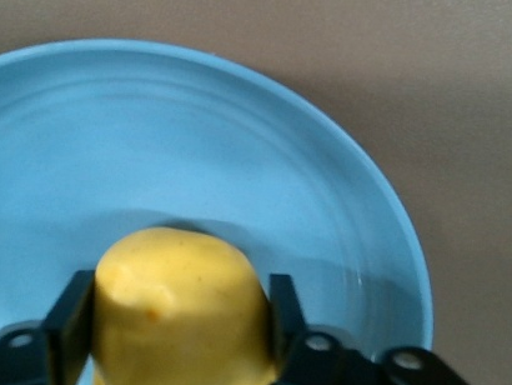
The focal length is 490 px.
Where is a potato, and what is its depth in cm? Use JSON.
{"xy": [177, 313], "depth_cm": 13.4}
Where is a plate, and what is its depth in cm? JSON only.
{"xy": [129, 134], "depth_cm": 15.7}
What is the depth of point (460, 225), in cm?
16.8
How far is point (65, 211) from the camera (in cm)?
16.4
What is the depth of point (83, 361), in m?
0.14
